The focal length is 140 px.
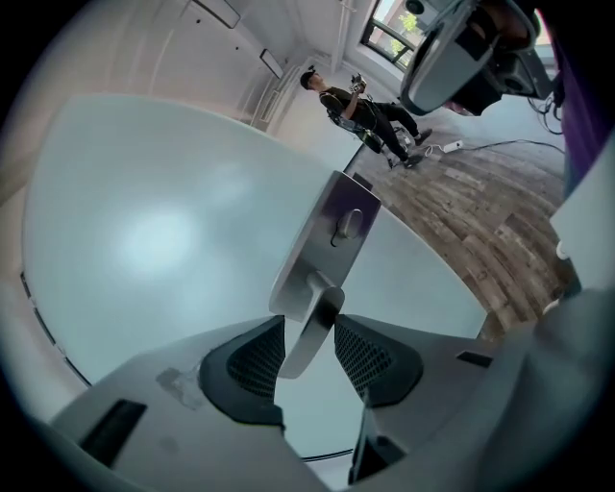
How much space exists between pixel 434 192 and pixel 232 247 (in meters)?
1.630

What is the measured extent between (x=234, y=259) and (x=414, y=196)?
173.5 centimetres

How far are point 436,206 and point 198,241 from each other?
157.0 centimetres

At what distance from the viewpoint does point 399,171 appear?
5.576 feet

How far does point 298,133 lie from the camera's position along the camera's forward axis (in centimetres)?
363.1

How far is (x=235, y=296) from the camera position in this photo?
8.93 inches

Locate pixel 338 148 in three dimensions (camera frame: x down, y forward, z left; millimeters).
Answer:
(-2825, 3720, -827)

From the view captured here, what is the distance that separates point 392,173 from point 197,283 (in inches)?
95.75

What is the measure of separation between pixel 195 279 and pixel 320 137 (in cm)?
468.3

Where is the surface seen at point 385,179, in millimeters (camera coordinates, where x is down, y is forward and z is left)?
(-1014, 1961, -1156)

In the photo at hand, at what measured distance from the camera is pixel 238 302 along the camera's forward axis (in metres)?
0.229

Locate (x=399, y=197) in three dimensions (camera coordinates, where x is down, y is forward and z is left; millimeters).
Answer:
(-578, 1542, -1072)

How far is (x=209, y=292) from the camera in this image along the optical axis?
0.220 meters

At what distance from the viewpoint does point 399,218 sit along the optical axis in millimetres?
1423

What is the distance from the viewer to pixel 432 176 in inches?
44.52

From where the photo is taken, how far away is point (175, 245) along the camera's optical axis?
196 millimetres

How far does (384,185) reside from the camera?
1.930 meters
